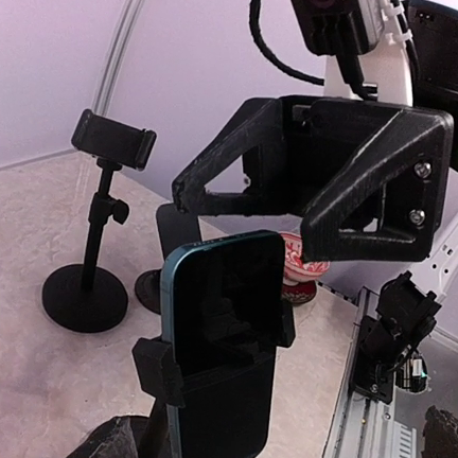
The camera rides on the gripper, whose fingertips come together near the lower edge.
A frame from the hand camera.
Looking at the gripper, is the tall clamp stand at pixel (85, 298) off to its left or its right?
left

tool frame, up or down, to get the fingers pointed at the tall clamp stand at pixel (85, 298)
down

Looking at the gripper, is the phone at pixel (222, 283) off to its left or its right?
left

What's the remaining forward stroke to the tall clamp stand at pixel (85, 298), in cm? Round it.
29

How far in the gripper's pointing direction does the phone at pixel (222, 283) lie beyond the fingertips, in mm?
71

